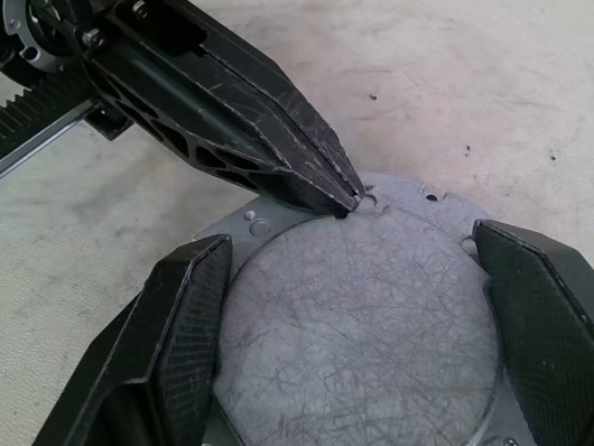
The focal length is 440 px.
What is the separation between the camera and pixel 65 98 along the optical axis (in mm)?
123

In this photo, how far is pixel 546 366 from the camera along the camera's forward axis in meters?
0.070

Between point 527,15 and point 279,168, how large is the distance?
0.185 metres

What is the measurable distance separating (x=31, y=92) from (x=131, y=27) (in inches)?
1.46

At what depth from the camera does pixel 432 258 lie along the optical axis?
0.095 metres

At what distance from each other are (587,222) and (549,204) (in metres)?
0.013

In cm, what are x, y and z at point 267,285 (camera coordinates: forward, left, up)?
(9.6, 0.6, -1.3)

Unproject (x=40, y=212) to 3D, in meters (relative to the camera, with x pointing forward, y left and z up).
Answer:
(0.171, 0.098, 0.004)

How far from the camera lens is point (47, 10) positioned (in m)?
0.100

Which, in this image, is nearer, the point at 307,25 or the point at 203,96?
the point at 203,96

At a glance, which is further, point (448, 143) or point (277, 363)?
point (448, 143)

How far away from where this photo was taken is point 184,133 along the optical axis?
10.5 cm

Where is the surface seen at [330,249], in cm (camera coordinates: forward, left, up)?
(9.8, -0.7, -0.6)

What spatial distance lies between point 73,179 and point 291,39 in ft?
0.401

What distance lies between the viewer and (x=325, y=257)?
97 mm

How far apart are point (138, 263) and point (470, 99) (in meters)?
0.148

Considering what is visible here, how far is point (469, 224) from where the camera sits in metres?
0.104

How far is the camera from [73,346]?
0.459ft

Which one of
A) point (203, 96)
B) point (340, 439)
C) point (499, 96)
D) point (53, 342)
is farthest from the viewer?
point (499, 96)

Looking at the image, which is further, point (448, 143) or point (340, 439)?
point (448, 143)

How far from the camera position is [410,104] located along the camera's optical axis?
185 mm

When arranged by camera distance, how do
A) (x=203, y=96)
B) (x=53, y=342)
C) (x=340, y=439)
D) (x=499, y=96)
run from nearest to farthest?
(x=340, y=439)
(x=203, y=96)
(x=53, y=342)
(x=499, y=96)
